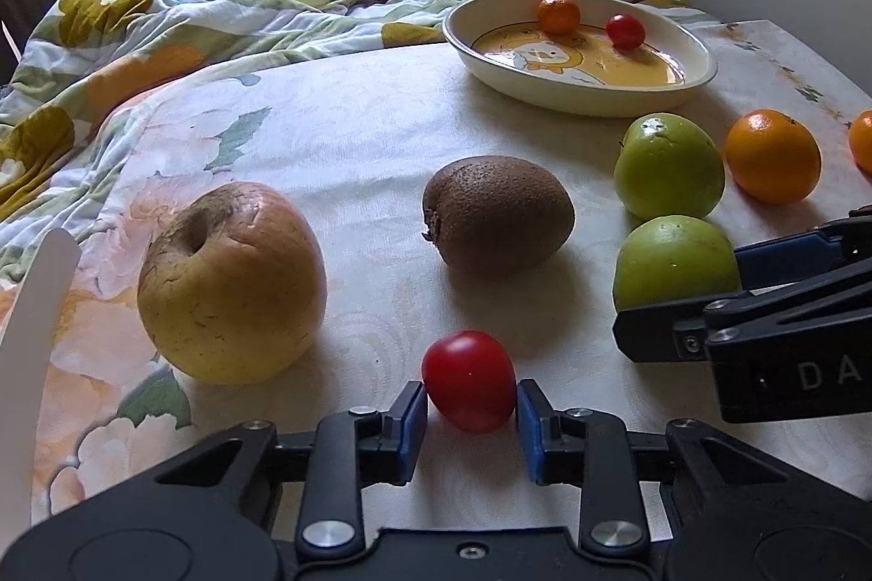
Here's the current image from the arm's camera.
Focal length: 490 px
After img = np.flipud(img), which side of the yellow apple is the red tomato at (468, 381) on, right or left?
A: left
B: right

B

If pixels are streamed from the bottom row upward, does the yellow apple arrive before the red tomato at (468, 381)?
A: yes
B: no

B

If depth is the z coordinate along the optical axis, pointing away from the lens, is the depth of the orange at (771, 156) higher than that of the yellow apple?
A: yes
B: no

A

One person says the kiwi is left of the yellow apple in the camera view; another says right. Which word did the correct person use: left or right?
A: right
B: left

A

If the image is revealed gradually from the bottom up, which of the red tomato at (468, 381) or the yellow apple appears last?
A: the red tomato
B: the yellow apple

B

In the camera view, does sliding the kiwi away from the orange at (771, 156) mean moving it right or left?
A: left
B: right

A

